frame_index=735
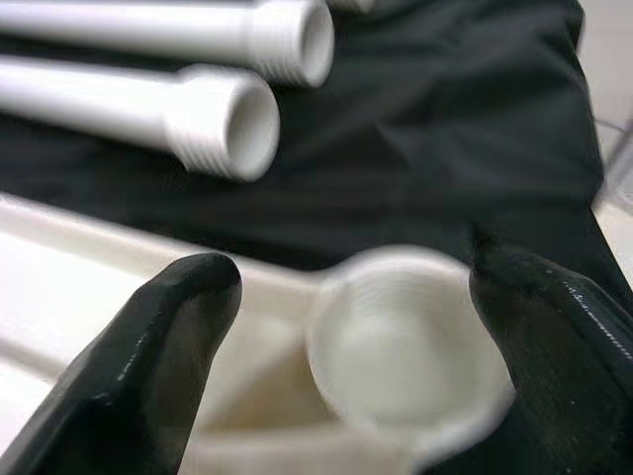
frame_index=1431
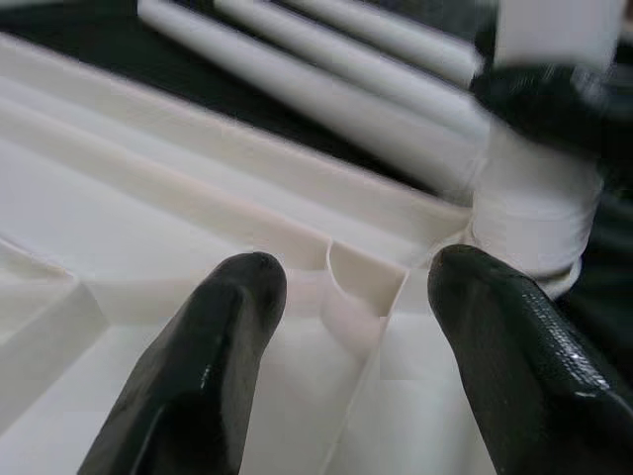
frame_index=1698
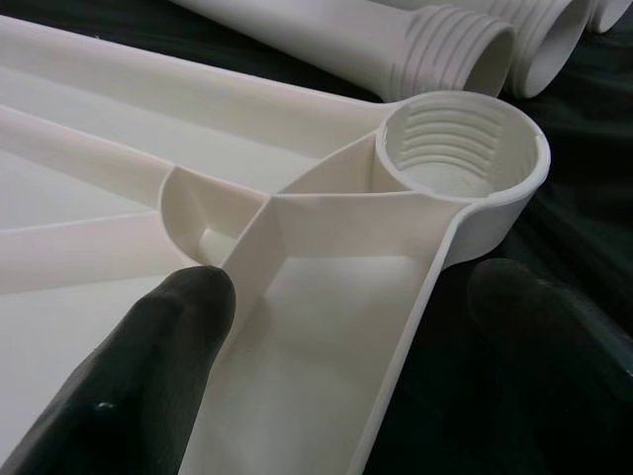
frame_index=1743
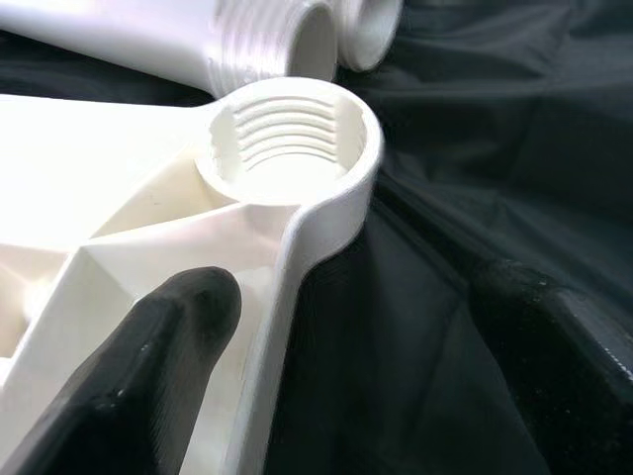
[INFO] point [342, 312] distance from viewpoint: 0.133 m
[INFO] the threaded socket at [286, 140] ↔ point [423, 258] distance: 0.067 m
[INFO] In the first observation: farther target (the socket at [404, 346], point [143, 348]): the socket at [404, 346]
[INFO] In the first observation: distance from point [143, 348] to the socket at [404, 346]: 0.082 m
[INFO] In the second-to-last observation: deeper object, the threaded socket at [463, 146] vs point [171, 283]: the threaded socket at [463, 146]
